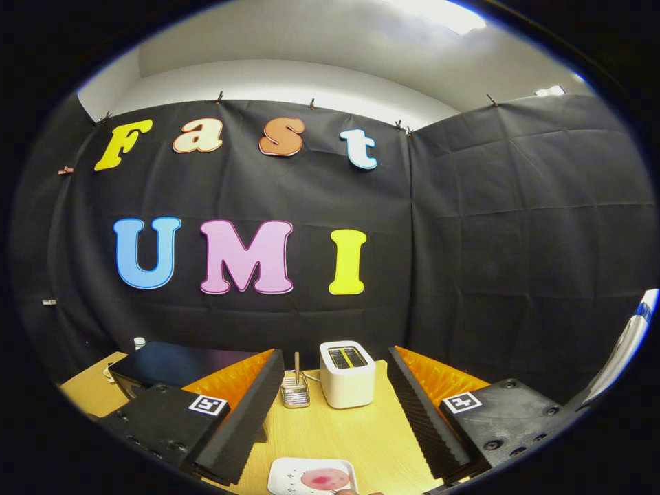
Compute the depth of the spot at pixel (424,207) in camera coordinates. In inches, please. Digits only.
40.2
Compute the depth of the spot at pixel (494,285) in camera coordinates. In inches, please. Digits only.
26.5
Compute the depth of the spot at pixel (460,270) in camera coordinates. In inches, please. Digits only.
32.3
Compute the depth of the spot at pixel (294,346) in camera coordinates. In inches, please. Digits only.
32.4
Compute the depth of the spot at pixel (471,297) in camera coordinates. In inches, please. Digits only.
29.8
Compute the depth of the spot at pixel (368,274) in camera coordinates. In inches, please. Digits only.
38.4
